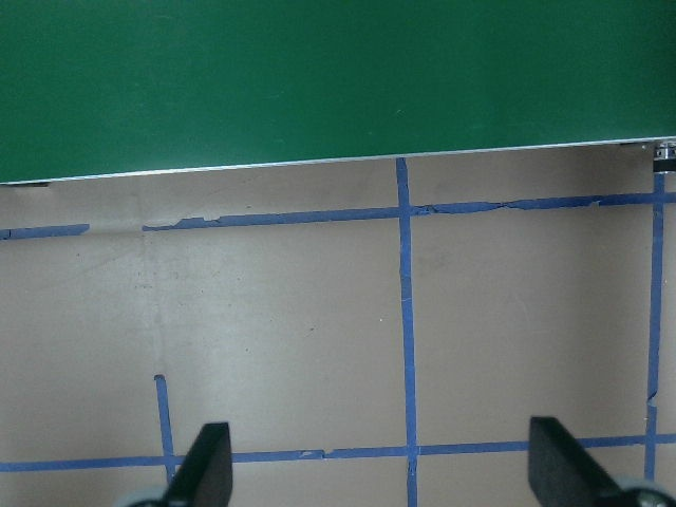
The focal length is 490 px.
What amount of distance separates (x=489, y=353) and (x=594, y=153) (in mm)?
210

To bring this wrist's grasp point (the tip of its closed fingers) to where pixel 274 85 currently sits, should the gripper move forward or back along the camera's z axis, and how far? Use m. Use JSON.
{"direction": "forward", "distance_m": 0.217}

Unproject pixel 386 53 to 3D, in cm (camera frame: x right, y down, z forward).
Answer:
(3.2, -15.0, 37.2)

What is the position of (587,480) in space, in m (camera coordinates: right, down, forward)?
(0.056, 0.052, 0.111)

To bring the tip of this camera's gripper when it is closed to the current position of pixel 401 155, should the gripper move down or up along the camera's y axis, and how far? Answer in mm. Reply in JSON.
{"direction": "up", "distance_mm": 134}

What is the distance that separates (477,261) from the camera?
463 mm

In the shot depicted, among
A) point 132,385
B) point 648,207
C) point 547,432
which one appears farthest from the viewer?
point 132,385

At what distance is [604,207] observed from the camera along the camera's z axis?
45.4 cm

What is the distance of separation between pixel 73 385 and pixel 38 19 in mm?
335

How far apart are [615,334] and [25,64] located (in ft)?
1.859

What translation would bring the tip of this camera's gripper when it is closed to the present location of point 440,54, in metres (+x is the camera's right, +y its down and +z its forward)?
(0.063, -0.209, 0.212)

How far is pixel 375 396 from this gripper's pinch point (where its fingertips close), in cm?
33.4

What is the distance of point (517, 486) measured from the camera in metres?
0.491

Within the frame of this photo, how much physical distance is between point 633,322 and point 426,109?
0.294 meters

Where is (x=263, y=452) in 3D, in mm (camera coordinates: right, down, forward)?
(-81, 204, 492)

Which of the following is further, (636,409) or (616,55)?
(636,409)

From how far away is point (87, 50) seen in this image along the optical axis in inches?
14.91

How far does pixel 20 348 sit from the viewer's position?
1.585 feet

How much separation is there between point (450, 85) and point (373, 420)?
1.053 feet

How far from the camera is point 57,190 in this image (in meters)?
0.462

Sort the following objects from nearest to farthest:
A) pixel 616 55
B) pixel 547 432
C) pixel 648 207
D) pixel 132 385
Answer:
pixel 547 432 → pixel 616 55 → pixel 648 207 → pixel 132 385

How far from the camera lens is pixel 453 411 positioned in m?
0.483

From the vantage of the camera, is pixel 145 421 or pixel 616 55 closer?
pixel 616 55

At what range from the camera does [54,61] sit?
0.380 metres

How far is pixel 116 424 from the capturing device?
1.611 feet

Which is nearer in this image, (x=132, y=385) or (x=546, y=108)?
(x=546, y=108)

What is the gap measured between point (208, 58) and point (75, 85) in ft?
0.354
